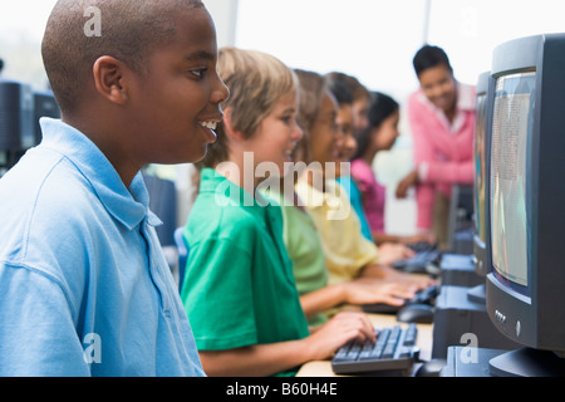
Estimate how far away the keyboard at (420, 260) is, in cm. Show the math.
Edge pixels: (391, 264), (439, 264)
Physical size ≈ 18.1 cm
Apparent size = 439 - 391 = 48 px
Focal length ≈ 700 px
Distance from the camera = focal length × physical size / apparent size = 700 × 18.1 / 48 = 264.0 cm
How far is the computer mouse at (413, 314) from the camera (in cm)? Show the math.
Edge pixels: (397, 313), (434, 314)
Physical size ≈ 9.1 cm
Apparent size = √((434 - 397)² + (314 - 313)²) = 37 px
Distance from the camera = focal length × physical size / apparent size = 700 × 9.1 / 37 = 172.2 cm
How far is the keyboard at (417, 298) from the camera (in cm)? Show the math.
Edge pixels: (363, 311), (439, 288)
Physical size ≈ 21.5 cm
Apparent size = √((439 - 363)² + (311 - 288)²) = 79 px
Distance from the camera = focal length × physical size / apparent size = 700 × 21.5 / 79 = 190.5 cm
